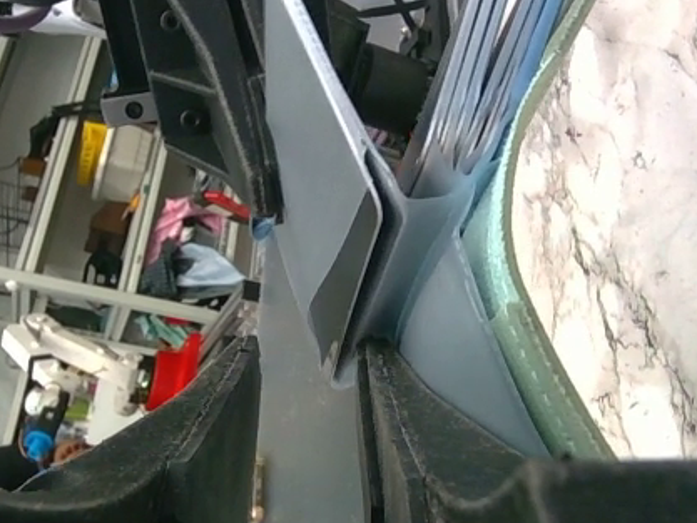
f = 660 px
- the spot at pixel (67, 251) z distance from camera (centimeters): 238.2
- the spot at pixel (614, 283) depth estimate (centimeters): 30.7
- point-to-point distance the spot at pixel (407, 458)–the spot at pixel (67, 251) (centimeters): 252.7
- the spot at pixel (407, 458) camera range (centimeters): 7.9
